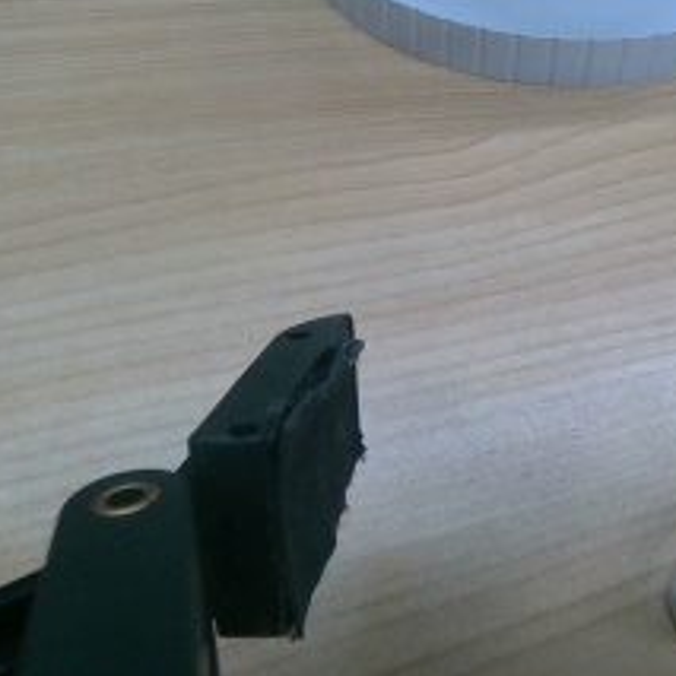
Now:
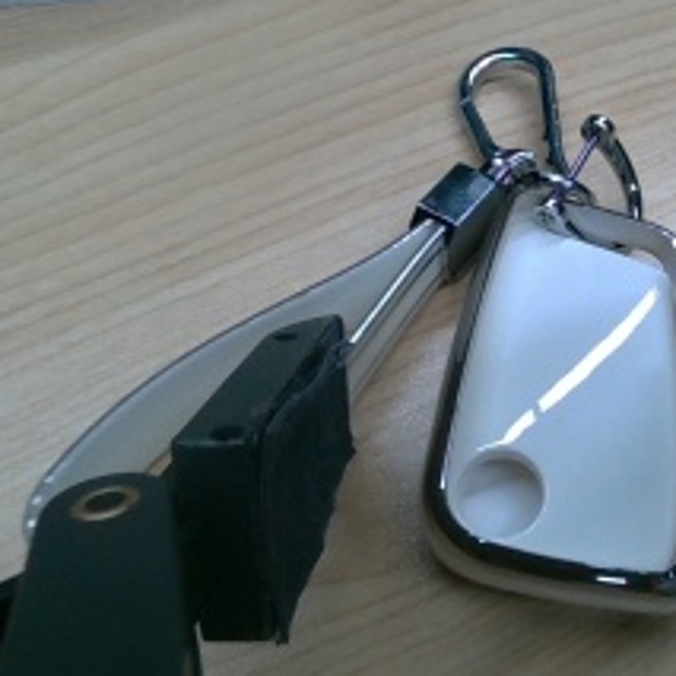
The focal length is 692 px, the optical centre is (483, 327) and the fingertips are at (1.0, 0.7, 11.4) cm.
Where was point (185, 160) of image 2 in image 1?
[667, 244]
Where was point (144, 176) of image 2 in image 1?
[635, 251]
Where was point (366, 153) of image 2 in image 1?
out of view
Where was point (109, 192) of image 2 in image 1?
[608, 259]
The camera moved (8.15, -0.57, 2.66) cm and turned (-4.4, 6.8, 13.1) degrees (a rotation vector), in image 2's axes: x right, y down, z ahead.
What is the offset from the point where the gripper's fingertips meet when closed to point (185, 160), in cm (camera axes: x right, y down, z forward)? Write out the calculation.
In image 1: (667, 244)
Lens distortion: small
With the camera's turn undone = (667, 244) rotated by (4.4, -6.8, -13.1) degrees = (555, 162)
Disparity in x = 555 - 185 = 370 px
Pixels from centre = 555 - 483 = 72 px
Depth = (focal length * move right - pixels from centre * move ahead) / disparity = (692 * 8.15 - 72 * 2.66) / 370 = (5639.8 - 191.52) / 370 = 5448.28 / 370 = 14.7 cm
Right of the camera = (x - centre x) * depth / focal length = (185 - 483) * 14.7 / 692 = -6.3 cm
Down from the camera = (y - centre y) * depth / focal length = (160 - 327) * 14.7 / 692 = -3.5 cm
Offset = (right, down, depth) - fingertips = (-6.3, -3.5, 14.7) - (1.0, 0.7, 11.4) = (-7.3, -4.2, 3.3) cm
Would the fingertips close on that exact spot? no
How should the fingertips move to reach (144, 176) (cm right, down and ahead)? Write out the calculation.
In image 1: (635, 251)
Lens distortion: small
With the camera's turn undone = (635, 251) rotated by (4.4, -6.8, -13.1) degrees = (526, 176)
Disparity in x = 526 - 144 = 382 px
Pixels from centre = 526 - 483 = 43 px
Depth = (focal length * move right - pixels from centre * move ahead) / disparity = (692 * 8.15 - 43 * 2.66) / 382 = (5639.8 - 114.38) / 382 = 5525.42 / 382 = 14.5 cm
Right of the camera = (x - centre x) * depth / focal length = (144 - 483) * 14.5 / 692 = -7.1 cm
Down from the camera = (y - centre y) * depth / focal length = (176 - 327) * 14.5 / 692 = -3.2 cm
Offset = (right, down, depth) - fingertips = (-7.1, -3.2, 14.5) - (1.0, 0.7, 11.4) = (-8.1, -3.9, 3.1) cm
Would the fingertips close on that exact spot? no
